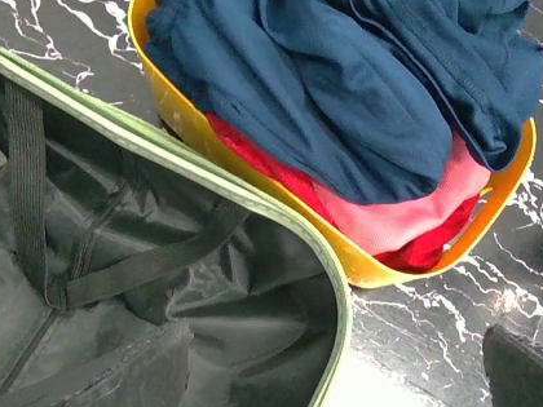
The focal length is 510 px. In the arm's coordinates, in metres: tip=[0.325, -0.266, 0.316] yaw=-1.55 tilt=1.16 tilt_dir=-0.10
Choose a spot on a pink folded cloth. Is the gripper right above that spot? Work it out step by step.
Pink folded cloth: pixel (407, 213)
Going straight down, the gripper lands at: (248, 384)
Error right in the picture ≈ 0.102 m
Error up in the picture ≈ 0.122 m
Picture right, in the arm's axes = (cos(yaw), sin(yaw)) = (cos(-1.55), sin(-1.55)) = (0.021, -1.000)
Picture up, in the arm's axes = (-sin(yaw), cos(yaw)) = (1.000, 0.021)
Move = error right × picture right + error up × picture up = 0.102 × (0.021, -1.000) + 0.122 × (1.000, 0.021) = (0.124, -0.099) m
Goal = tip + move = (0.325, -0.266) + (0.124, -0.099) = (0.449, -0.365) m
Distance to move = √(0.124² + (-0.099)²) = 0.159 m
Lined up (within 0.02 m)? 0.159 ≥ 0.02, so no
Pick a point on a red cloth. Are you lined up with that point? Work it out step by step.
Red cloth: pixel (433, 252)
Going straight down, the gripper lands at: (248, 384)
Error right in the picture ≈ 0.130 m
Error up in the picture ≈ 0.100 m
Picture right, in the arm's axes = (cos(yaw), sin(yaw)) = (cos(-1.55), sin(-1.55)) = (0.021, -1.000)
Picture up, in the arm's axes = (-sin(yaw), cos(yaw)) = (1.000, 0.021)
Move = error right × picture right + error up × picture up = 0.130 × (0.021, -1.000) + 0.100 × (1.000, 0.021) = (0.103, -0.128) m
Goal = tip + move = (0.325, -0.266) + (0.103, -0.128) = (0.428, -0.394) m
Distance to move = √(0.103² + (-0.128)²) = 0.164 m
Lined up (within 0.02 m)? 0.164 ≥ 0.02, so no
